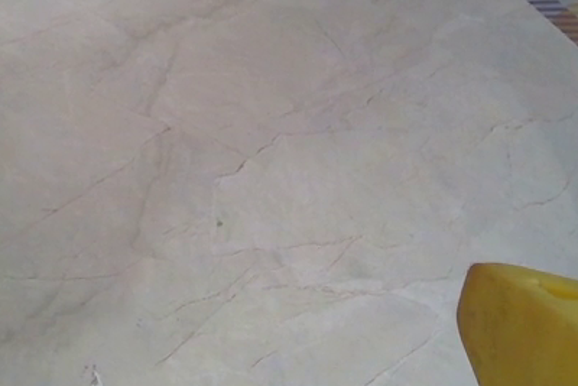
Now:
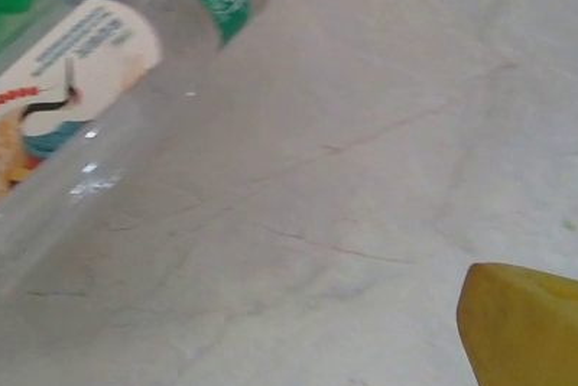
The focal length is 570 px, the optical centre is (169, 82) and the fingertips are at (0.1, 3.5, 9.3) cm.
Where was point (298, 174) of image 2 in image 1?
[28, 233]
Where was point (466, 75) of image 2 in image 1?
[140, 141]
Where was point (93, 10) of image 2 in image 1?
out of view
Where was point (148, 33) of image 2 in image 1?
out of view
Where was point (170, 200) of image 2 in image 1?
out of view
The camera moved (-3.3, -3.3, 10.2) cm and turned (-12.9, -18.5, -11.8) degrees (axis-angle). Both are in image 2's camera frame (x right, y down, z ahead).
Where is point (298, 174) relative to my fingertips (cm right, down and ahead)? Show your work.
Same point in image 1: (28, 233)
Lens distortion: small
With the camera's turn undone = (28, 233) rotated by (12.9, 18.5, 11.8) degrees = (202, 87)
Disparity in x = 202 − 298 = -96 px
Pixels from centre = 202 − 169 = 33 px
Depth = (focal length × move right − pixels from centre × move ahead) ÷ disparity = (570 × (-3.3) − 33 × 10.2) ÷ (-96) = (-1881 − 336.6) ÷ (-96) = -2217.6 ÷ (-96) = 23.1 cm
Right of the camera = (x − centre x) × depth ÷ focal length = (298 − 169) × 23.1 ÷ 570 = 5.2 cm
Down from the camera = (y − centre y) × depth ÷ focal length = (174 − 82) × 23.1 ÷ 570 = 3.7 cm
From the fingertips = (right, down, depth) − fingertips = (5.2, 3.7, 23.1) − (0.1, 3.5, 9.3) = (5.1, 0.2, 13.8) cm
Would closing now pinch that exact spot? no
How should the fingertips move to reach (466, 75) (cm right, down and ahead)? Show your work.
Same point in image 1: (140, 141)
Lens distortion: small
With the camera's turn undone = (140, 141) rotated by (12.9, 18.5, 11.8) degrees = (329, 24)
Disparity in x = 329 − 466 = -137 px
Pixels from centre = 329 − 169 = 160 px
Depth = (focal length × move right − pixels from centre × move ahead) ÷ disparity = (570 × (-3.3) − 160 × 10.2) ÷ (-137) = (-1881 − 1632) ÷ (-137) = -3513 ÷ (-137) = 25.6 cm
Right of the camera ≈ 13.5 cm
Down from the camera ≈ -0.3 cm
From the fingertips = (right, down, depth) − fingertips = (13.5, -0.3, 25.6) − (0.1, 3.5, 9.3) = (13.4, -3.8, 16.3) cm
Would closing now pinch that exact spot? no
